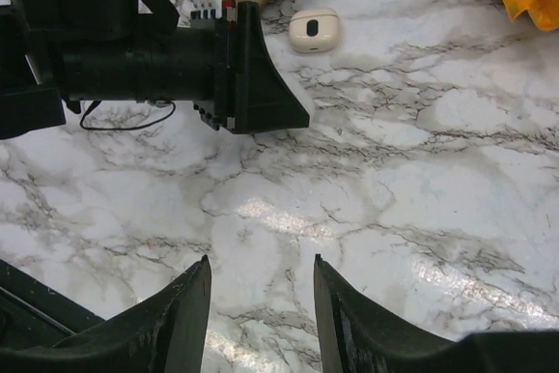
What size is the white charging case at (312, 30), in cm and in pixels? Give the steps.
Actual size ~ 5.3 cm
Edges: (289, 33), (339, 28)
Size in the image = sqrt((339 - 289)**2 + (33 - 28)**2) = 50 px
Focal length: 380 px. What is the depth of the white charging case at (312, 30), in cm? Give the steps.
Distance from the camera = focal length * actual size / size in the image = 380 * 5.3 / 50 = 40.3 cm
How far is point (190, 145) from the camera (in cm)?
41.8
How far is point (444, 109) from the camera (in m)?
0.364
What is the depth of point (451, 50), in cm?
37.5
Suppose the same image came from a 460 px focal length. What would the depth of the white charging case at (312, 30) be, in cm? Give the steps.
Distance from the camera = focal length * actual size / size in the image = 460 * 5.3 / 50 = 48.8 cm
